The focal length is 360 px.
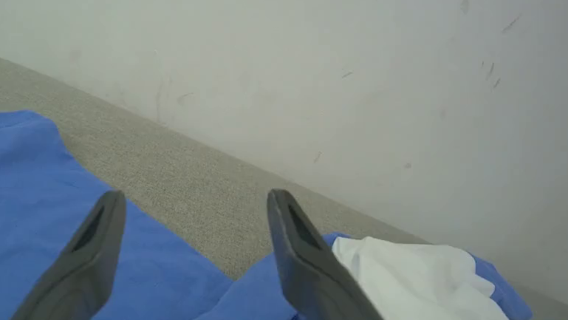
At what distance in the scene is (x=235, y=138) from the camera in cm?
57.7

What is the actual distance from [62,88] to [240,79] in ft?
0.804

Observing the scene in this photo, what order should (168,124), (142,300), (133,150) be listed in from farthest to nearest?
(168,124) → (133,150) → (142,300)

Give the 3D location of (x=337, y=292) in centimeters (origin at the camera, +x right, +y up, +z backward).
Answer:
(1.0, -2.6, -7.4)

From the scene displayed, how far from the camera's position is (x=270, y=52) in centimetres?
51.2

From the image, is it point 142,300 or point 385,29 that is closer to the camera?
point 142,300

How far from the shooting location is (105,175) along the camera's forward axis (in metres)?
0.274

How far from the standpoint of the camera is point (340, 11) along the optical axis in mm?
488

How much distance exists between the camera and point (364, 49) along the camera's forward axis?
0.512 metres

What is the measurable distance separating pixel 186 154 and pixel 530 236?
588 millimetres

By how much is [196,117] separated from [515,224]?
53.5cm

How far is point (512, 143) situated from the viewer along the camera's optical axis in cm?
58.2

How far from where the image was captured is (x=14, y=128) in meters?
0.233

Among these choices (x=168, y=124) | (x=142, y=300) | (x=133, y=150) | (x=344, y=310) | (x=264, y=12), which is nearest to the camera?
(x=344, y=310)

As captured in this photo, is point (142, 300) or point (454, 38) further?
point (454, 38)

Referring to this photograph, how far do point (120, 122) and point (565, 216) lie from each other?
2.229 ft

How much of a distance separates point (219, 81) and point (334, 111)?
0.572 ft

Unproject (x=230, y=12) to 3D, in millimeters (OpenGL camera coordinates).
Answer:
(-71, 200, -483)

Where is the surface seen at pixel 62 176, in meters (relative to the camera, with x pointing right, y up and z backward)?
(-0.159, -0.013, -0.239)

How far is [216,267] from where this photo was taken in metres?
0.242

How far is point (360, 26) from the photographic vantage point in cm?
49.8

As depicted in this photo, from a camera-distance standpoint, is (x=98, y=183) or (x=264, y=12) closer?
(x=98, y=183)

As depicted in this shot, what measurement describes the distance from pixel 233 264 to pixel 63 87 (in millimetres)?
296
